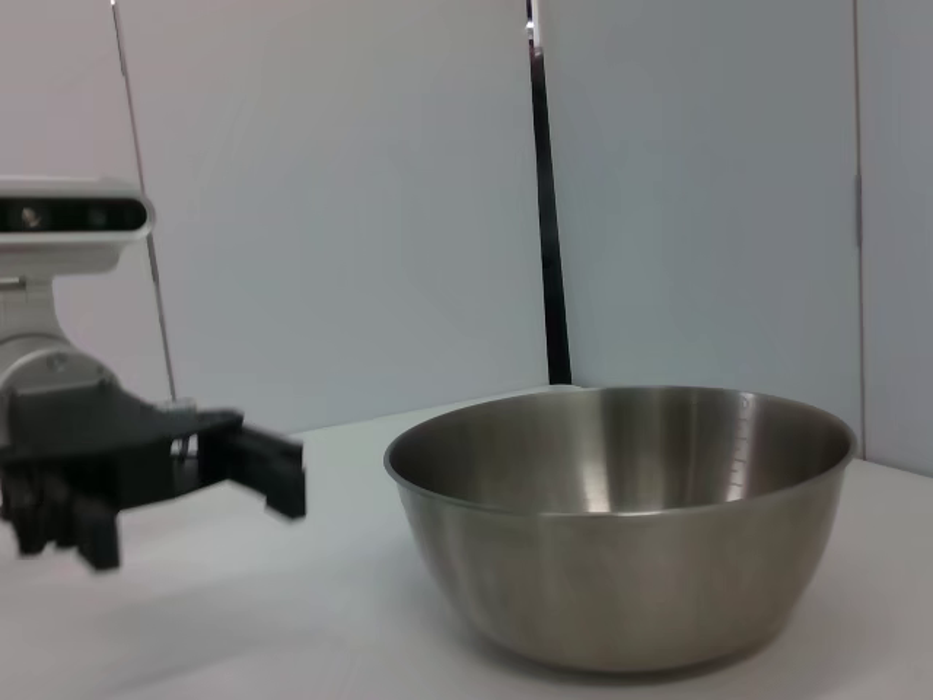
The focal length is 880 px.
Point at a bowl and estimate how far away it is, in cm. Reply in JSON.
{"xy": [620, 527], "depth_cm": 33.7}
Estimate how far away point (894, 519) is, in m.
0.545
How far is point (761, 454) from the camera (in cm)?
46.3
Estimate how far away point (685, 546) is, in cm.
34.0
